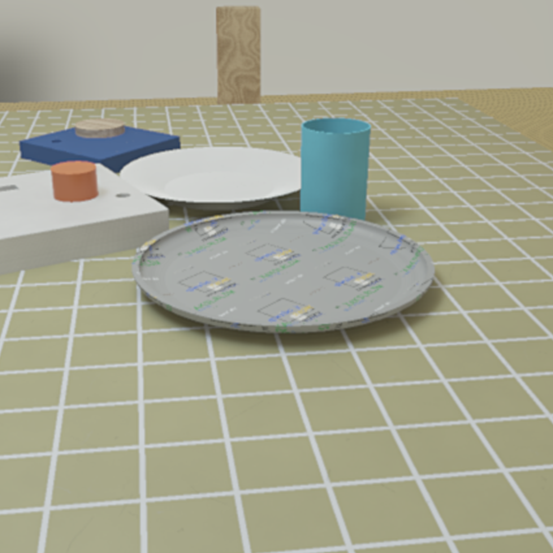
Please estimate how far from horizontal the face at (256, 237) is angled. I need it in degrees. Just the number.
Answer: 2
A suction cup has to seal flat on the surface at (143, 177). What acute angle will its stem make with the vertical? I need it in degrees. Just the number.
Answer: 21
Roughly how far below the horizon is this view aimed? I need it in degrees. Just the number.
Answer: 23
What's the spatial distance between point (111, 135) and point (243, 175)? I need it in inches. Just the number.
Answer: 6
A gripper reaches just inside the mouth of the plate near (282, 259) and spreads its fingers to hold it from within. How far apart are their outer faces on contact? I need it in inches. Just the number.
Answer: 7
